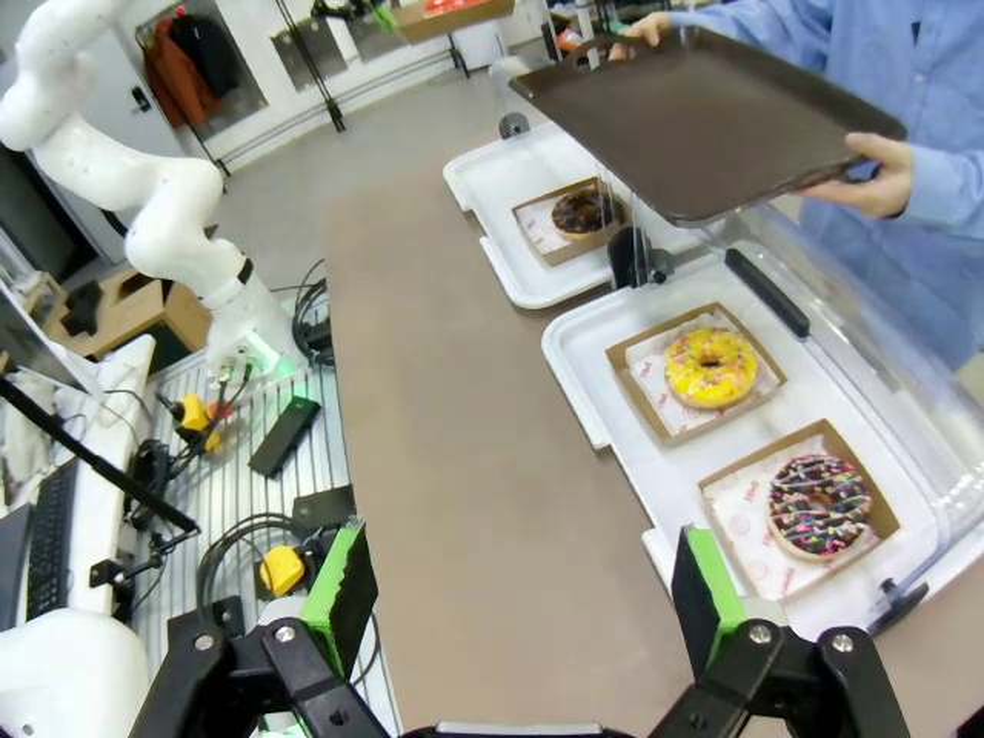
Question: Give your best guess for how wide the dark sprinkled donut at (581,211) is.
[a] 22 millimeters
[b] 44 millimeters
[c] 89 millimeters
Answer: c

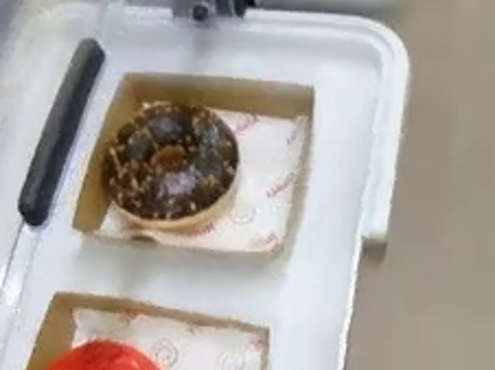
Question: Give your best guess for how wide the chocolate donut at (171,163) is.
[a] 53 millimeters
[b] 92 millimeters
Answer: b

